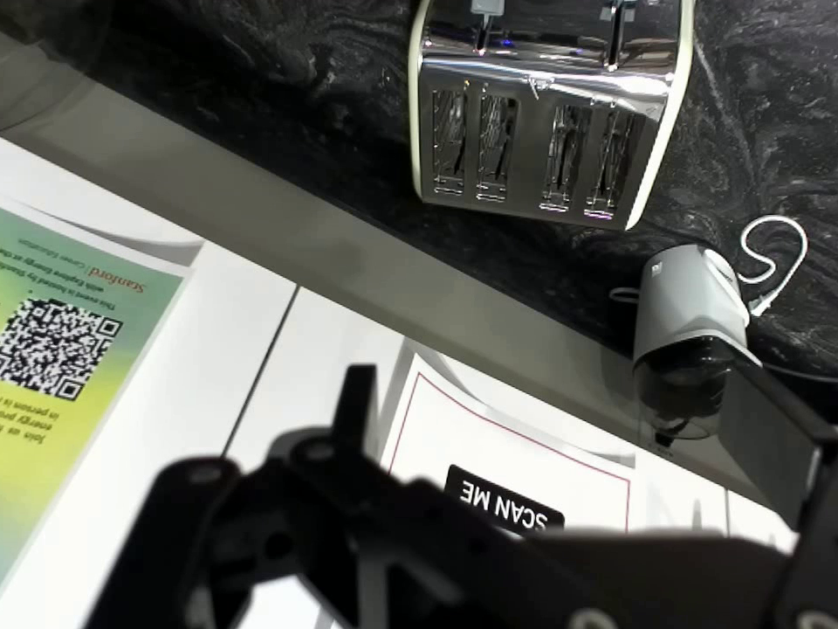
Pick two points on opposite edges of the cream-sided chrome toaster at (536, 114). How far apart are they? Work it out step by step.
True size ≈ 26.9 cm
Endpoints: (410, 114), (676, 114)
Apparent size = 676 − 410 = 266 px
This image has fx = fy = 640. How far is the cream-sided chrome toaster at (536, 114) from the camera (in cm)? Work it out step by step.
Depth = focal length × true size ÷ apparent size = 640 × 26.9 ÷ 266 = 64.7 cm
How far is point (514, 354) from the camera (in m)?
0.94
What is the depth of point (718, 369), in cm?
88.5
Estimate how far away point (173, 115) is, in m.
0.84
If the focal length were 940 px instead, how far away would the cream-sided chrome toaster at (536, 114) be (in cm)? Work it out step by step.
Depth = focal length × true size ÷ apparent size = 940 × 26.9 ÷ 266 = 95.1 cm
